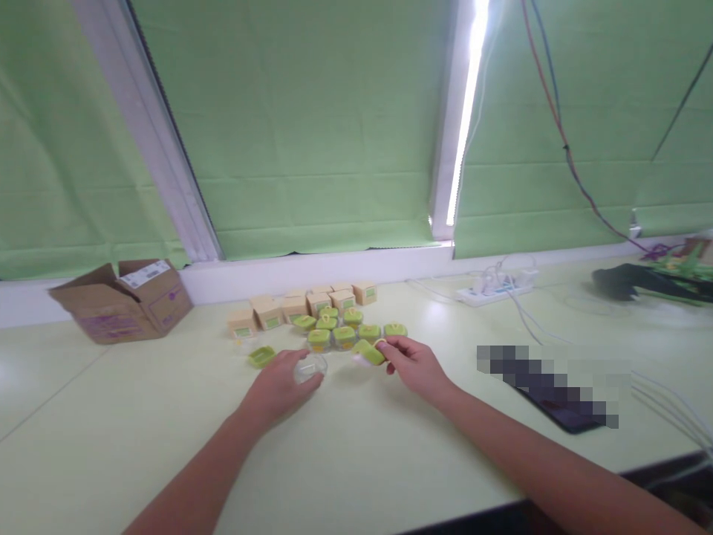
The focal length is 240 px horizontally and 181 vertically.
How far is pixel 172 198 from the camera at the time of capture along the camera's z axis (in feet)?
2.035

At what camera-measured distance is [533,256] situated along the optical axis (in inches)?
33.52

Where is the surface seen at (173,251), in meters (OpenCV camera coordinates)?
(-0.580, -0.067, 0.739)

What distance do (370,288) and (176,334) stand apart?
1.680ft

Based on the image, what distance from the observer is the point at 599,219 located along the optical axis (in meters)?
0.903

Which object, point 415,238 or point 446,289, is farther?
point 415,238

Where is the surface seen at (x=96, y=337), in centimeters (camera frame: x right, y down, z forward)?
(-60.4, 21.5, 52.9)

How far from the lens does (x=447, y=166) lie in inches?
30.13

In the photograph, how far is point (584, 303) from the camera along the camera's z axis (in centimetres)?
65.0

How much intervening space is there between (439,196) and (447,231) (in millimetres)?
155

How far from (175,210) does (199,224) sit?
0.069 metres

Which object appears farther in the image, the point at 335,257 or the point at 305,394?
the point at 335,257

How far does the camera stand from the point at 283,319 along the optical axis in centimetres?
57.7

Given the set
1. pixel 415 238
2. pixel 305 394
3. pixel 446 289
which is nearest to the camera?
pixel 305 394

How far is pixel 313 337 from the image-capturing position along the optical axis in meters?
0.468

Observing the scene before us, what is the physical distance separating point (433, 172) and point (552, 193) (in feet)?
1.268

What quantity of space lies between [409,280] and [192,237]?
0.686m

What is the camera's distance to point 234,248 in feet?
2.465

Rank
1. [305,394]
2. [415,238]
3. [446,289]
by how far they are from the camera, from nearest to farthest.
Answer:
[305,394]
[446,289]
[415,238]

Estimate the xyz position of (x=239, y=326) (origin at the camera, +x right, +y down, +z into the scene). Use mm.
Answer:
(-258, 172, 518)

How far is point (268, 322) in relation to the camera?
0.557 metres

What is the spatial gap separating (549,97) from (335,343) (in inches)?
38.24
